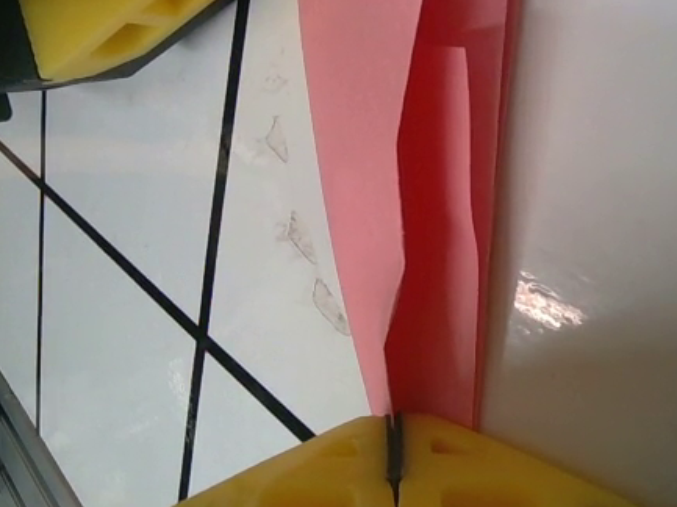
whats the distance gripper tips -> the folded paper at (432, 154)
Distance from the claw tips to the folded paper at (432, 154) is estimated at 4.5 centimeters.
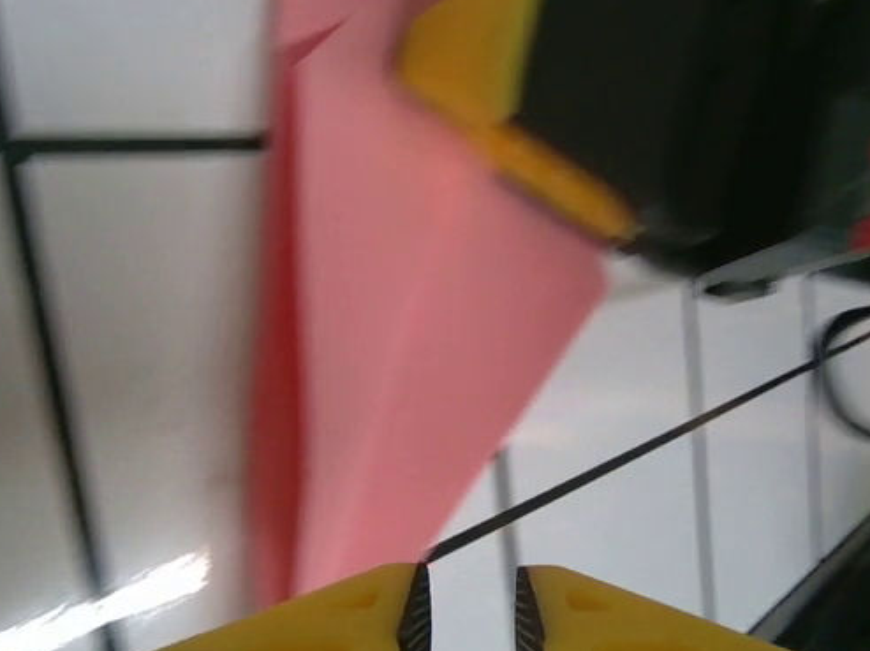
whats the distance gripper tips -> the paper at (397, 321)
Distance from the claw tips to the paper at (397, 321) is estimated at 8.1 centimeters.
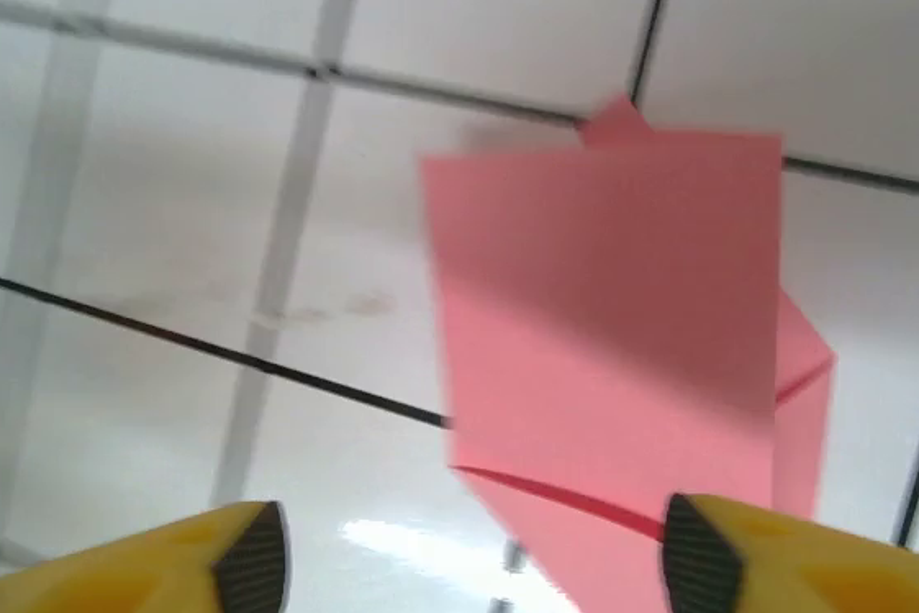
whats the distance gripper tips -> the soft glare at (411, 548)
Distance from the claw tips to the soft glare at (411, 548) is estimated at 12.6 centimeters.
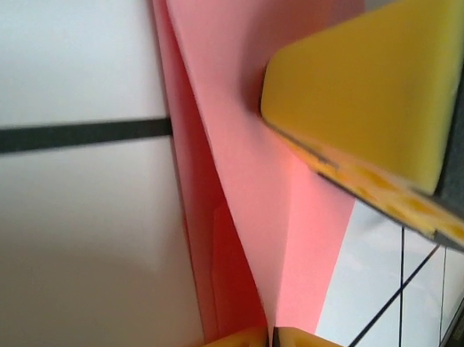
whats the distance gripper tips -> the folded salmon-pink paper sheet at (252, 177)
Distance from the claw tips to the folded salmon-pink paper sheet at (252, 177) is estimated at 4.4 centimeters.
